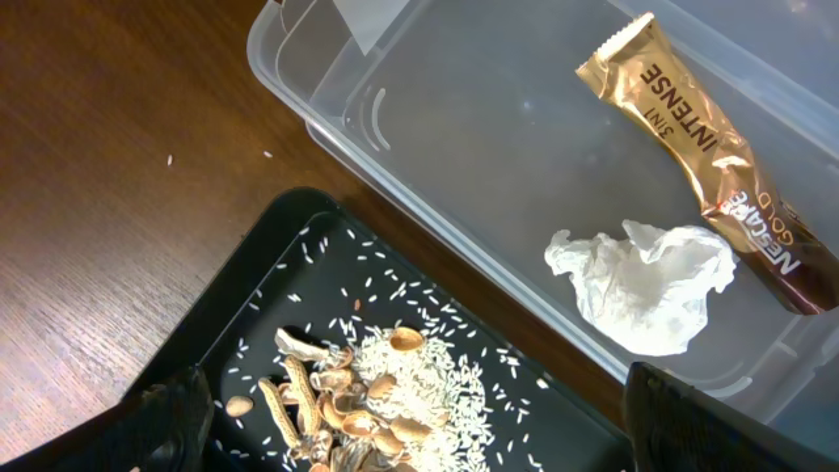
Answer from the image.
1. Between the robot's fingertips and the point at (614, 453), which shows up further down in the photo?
The point at (614, 453) is further down in the photo.
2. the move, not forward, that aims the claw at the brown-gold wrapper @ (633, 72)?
Translate 11.6cm to the right and 5.2cm up.
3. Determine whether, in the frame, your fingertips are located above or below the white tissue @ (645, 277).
In the frame, the fingertips are below the white tissue @ (645, 277).
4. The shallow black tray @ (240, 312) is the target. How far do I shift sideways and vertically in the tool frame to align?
The alignment correction needed for the shallow black tray @ (240, 312) in the end effector's frame is 11.7cm to the left and 9.4cm down.
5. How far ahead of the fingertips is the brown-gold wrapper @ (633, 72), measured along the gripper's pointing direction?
The brown-gold wrapper @ (633, 72): 17.4cm.
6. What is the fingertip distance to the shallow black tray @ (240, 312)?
About 21.7cm straight-line.
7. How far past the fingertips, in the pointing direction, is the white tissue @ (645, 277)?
Estimated 10.3cm.
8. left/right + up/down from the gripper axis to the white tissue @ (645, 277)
To center the white tissue @ (645, 277) on the tool axis, the gripper moves 10.8cm to the right and 3.3cm down.
